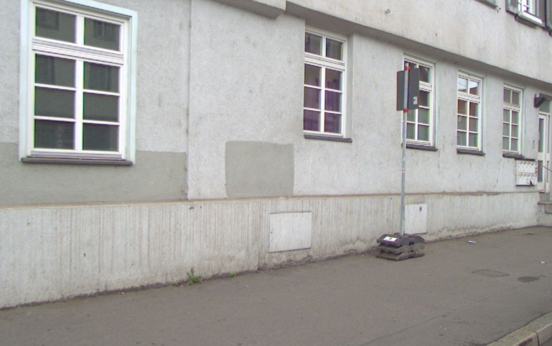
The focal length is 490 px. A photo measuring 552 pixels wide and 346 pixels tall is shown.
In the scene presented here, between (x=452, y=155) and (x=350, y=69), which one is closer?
(x=350, y=69)

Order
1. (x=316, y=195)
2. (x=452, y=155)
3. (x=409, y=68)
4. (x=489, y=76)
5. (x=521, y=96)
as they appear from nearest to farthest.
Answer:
(x=316, y=195) → (x=409, y=68) → (x=452, y=155) → (x=489, y=76) → (x=521, y=96)

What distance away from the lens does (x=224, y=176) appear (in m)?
6.36

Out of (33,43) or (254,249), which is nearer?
(33,43)

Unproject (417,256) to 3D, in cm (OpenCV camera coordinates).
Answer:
(222, 126, 774)

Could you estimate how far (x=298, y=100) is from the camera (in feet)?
23.7

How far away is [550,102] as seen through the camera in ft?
45.1

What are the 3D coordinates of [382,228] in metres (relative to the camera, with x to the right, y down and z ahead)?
(1.81, 0.91, 8.40)

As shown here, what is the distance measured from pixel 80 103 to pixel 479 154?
8602mm

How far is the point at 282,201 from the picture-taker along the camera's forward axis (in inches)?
271

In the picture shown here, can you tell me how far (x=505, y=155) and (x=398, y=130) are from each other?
4.15 m

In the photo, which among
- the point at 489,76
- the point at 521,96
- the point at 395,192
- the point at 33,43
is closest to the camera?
the point at 33,43

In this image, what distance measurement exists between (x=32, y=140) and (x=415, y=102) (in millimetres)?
6832

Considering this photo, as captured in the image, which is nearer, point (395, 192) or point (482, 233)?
point (395, 192)

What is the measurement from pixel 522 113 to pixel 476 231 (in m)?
3.74

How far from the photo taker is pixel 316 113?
8.01m

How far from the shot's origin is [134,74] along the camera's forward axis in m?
5.59

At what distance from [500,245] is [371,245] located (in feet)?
8.97

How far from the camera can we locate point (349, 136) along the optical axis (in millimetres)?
8056

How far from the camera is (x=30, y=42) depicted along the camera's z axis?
16.1ft

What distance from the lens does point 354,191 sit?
26.6 ft

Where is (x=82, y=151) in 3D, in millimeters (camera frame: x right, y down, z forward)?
(-2108, -231, 5291)

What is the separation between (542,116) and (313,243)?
9881 mm
